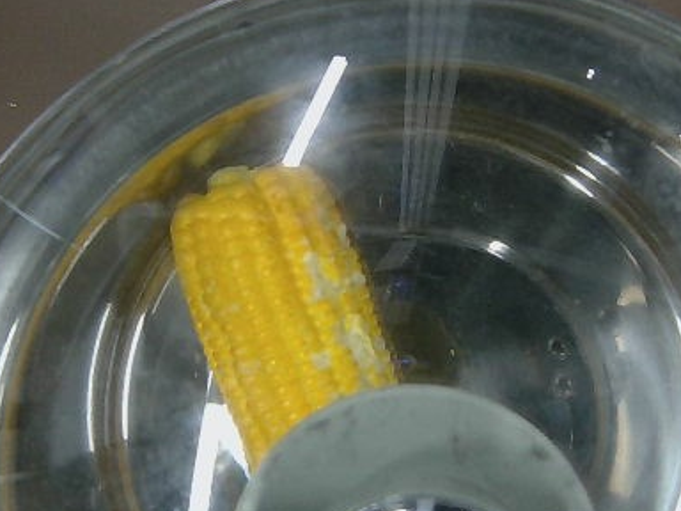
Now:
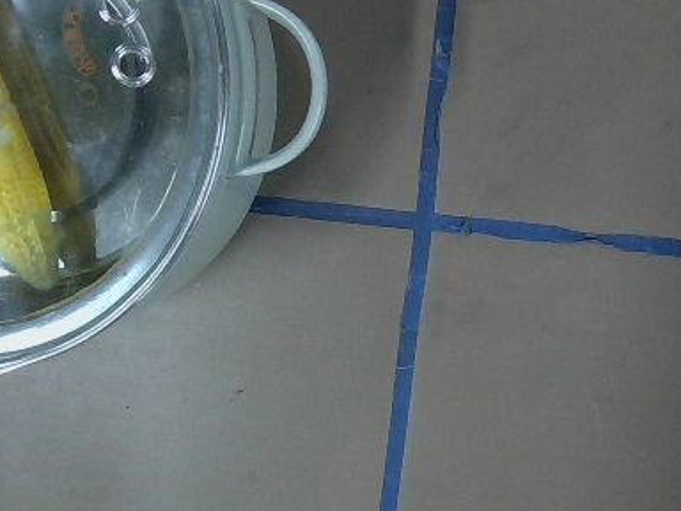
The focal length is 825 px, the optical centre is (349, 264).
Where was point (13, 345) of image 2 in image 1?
out of view
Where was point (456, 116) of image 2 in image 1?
out of view
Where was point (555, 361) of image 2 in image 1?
out of view
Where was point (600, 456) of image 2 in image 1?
out of view
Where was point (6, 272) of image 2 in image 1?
out of view
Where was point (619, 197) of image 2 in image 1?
out of view
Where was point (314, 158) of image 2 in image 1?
out of view
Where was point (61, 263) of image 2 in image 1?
out of view
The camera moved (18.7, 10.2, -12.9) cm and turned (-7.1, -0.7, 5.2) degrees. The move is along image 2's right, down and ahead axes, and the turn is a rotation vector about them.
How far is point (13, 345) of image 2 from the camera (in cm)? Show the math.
Match in image 1: out of view, so can't triangulate
Estimated depth ≈ 34.0 cm
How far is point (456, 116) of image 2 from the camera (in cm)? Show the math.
Match in image 1: out of view, so can't triangulate
Estimated depth ≈ 44.3 cm
